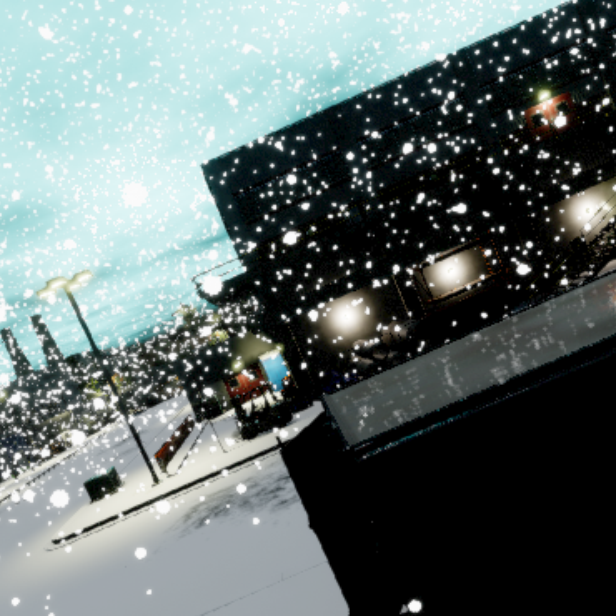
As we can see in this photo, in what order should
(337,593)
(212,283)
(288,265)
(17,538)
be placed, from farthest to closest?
(288,265), (17,538), (337,593), (212,283)

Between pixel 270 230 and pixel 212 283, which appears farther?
pixel 270 230

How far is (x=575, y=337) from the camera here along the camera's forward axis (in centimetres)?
439

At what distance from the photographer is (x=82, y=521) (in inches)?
857

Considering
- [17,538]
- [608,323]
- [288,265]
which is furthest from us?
[288,265]

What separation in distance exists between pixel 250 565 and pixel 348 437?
9001 mm

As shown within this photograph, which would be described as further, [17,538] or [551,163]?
[551,163]

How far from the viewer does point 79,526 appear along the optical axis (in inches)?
829

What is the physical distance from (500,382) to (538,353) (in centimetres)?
57

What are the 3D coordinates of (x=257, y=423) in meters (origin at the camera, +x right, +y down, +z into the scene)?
(-2.51, 5.70, 25.24)

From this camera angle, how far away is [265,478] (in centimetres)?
1800

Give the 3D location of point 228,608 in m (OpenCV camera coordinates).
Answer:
(-1.50, 5.69, 9.36)

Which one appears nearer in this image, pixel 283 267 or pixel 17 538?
pixel 17 538

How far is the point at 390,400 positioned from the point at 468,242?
101 ft

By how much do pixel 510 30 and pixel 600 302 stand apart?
34708 millimetres

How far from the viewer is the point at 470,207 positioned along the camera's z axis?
34.1m

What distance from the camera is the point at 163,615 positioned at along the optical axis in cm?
1068

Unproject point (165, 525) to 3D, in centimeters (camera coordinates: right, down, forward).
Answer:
(-491, 749, 1724)

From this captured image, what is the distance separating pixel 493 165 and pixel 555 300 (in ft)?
87.4

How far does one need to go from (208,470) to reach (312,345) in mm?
12915

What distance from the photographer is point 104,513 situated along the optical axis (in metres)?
21.6

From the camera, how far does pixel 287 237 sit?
735 cm

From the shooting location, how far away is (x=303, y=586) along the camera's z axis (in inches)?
359
